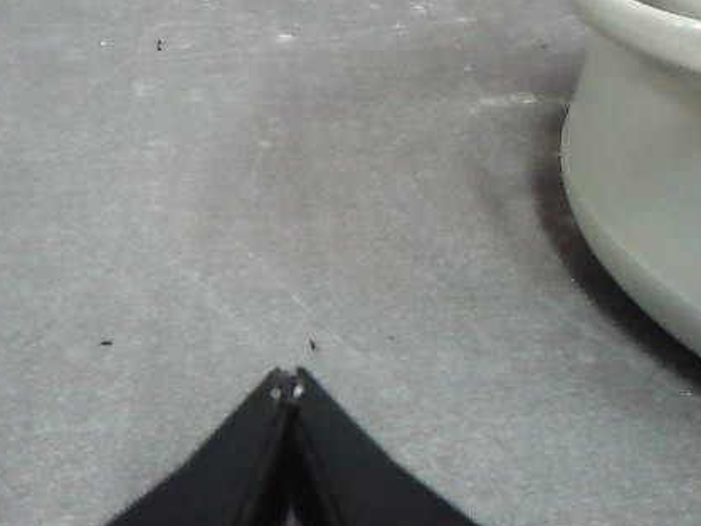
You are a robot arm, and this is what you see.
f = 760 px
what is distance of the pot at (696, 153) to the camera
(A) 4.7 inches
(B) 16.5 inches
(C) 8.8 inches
(C) 8.8 inches

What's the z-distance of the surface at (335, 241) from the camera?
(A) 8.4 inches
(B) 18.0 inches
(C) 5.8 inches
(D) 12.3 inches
(D) 12.3 inches

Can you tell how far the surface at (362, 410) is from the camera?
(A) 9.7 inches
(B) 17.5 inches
(A) 9.7 inches

